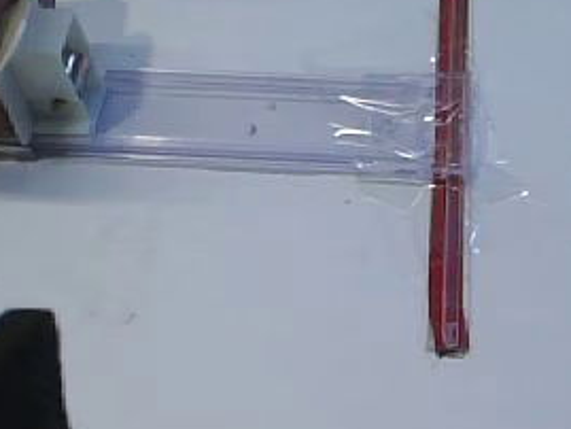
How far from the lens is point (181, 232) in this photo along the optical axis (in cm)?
32.7

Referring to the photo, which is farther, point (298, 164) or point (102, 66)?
point (102, 66)

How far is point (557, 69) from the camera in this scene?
34.8 centimetres

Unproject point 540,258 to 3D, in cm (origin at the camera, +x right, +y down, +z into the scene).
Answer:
(7.7, 1.3, 31.3)

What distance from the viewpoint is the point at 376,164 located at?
334mm

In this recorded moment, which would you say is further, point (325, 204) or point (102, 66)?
point (102, 66)

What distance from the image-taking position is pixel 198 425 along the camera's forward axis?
0.975 ft

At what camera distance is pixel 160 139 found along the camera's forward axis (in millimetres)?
346

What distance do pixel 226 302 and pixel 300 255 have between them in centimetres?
2.6

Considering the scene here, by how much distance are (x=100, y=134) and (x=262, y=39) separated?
0.065 m

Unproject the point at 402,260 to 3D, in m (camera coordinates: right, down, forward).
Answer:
(0.036, 0.014, 0.317)

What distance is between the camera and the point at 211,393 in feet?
0.988

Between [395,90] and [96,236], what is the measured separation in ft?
0.357

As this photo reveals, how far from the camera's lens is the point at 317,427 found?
29.4 centimetres

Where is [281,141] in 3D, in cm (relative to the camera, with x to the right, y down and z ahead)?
(-0.1, -2.4, 34.2)

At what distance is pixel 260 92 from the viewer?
0.352 m

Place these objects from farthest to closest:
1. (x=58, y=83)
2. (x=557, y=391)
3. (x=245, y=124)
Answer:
(x=245, y=124), (x=58, y=83), (x=557, y=391)

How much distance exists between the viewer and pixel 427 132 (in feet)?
1.111

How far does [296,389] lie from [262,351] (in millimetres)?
15

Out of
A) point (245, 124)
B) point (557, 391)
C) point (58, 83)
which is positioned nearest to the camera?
point (557, 391)

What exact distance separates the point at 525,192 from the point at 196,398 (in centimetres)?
11.8

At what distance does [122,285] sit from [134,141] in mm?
52

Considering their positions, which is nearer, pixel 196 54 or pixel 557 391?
pixel 557 391
